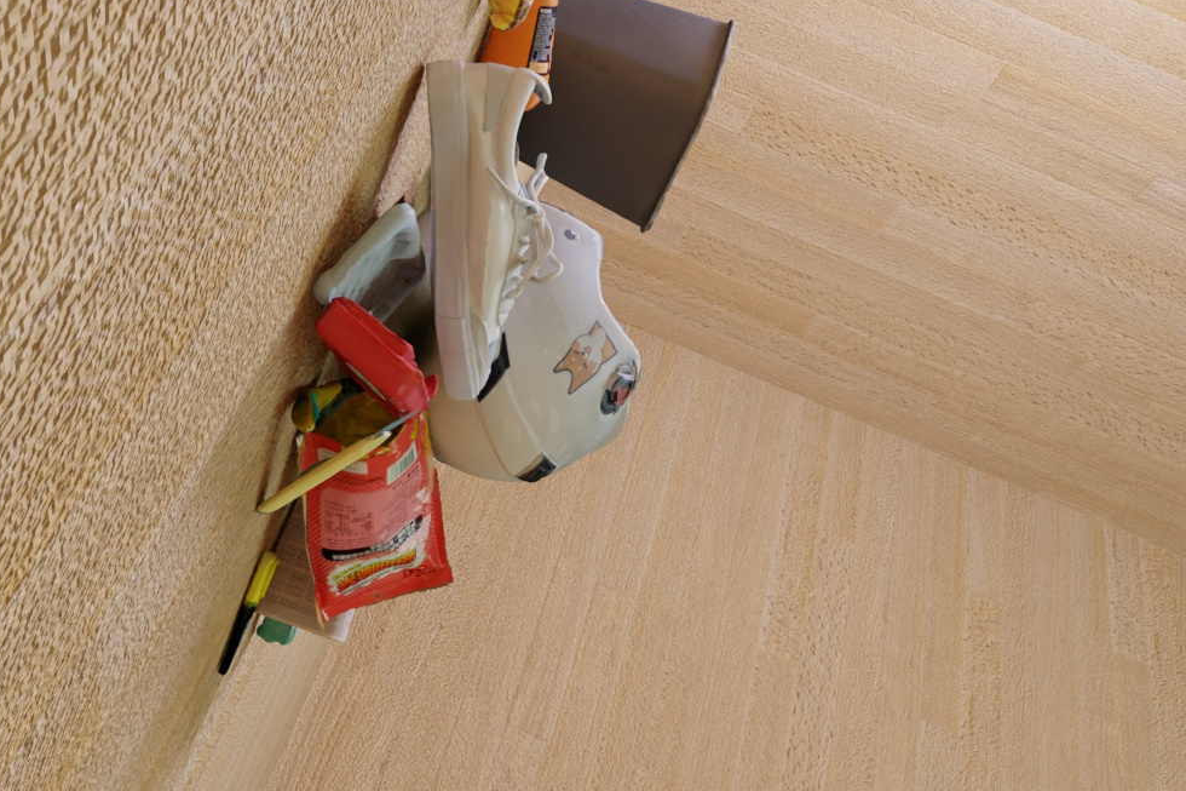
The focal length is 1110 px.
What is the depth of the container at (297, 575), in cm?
101.8
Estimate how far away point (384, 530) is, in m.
0.879
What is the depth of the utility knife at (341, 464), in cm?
76.4
